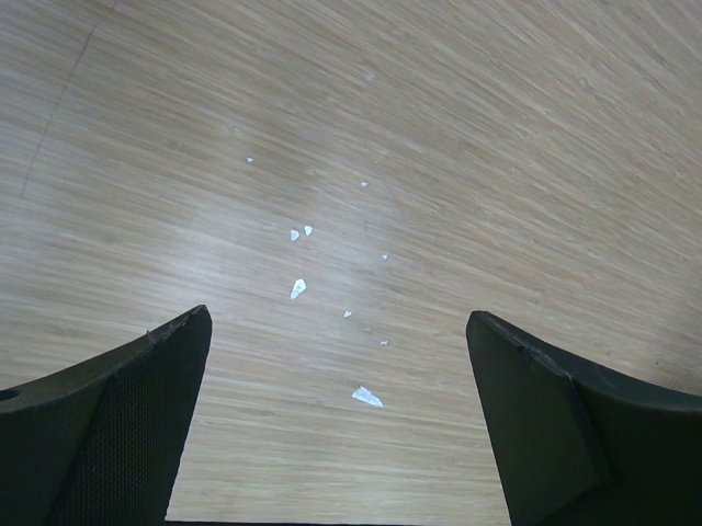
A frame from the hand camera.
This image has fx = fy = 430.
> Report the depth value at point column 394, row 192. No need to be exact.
About 32 cm
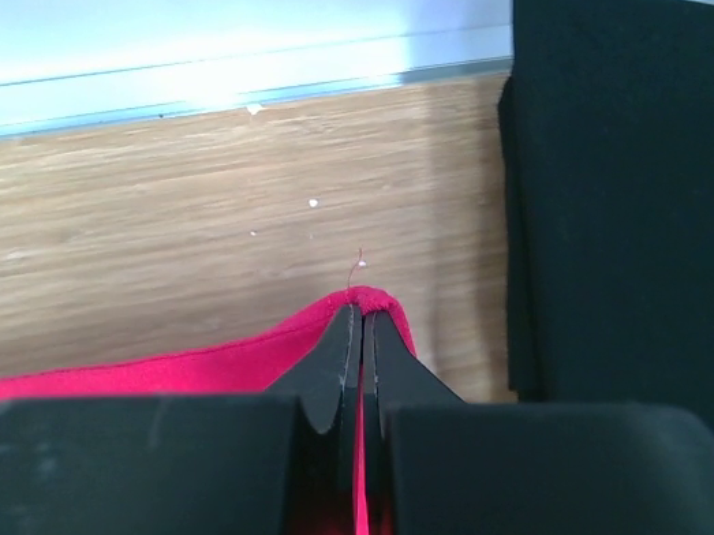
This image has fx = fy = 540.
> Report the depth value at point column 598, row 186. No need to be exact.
About 18 cm
